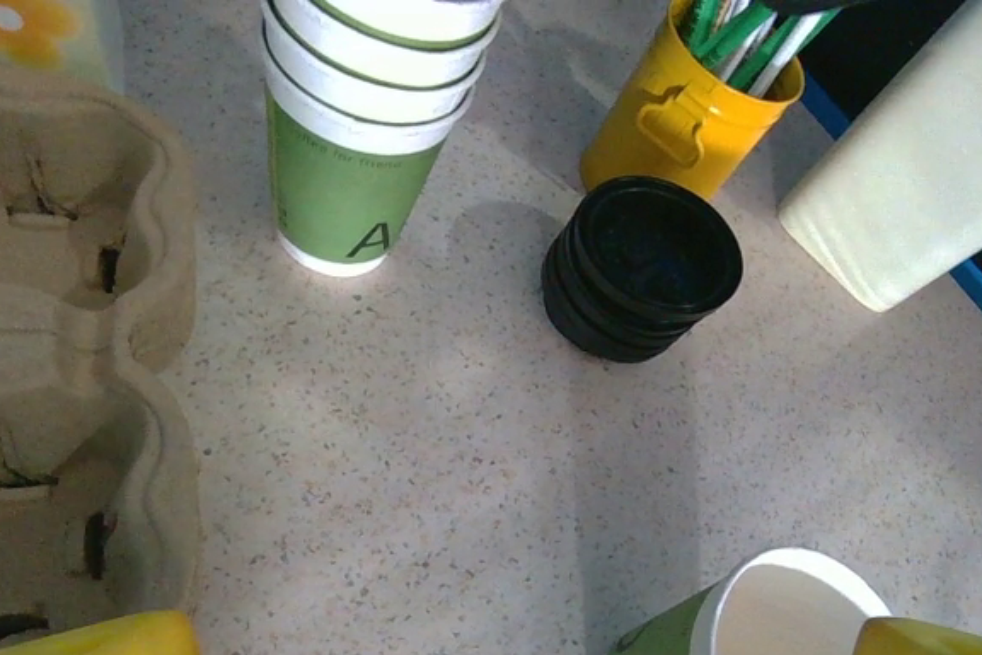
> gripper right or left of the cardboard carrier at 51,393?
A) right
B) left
A) right
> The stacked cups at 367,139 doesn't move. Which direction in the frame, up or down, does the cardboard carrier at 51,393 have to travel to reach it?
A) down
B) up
B) up
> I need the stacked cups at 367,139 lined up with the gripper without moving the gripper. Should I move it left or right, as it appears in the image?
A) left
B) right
B) right
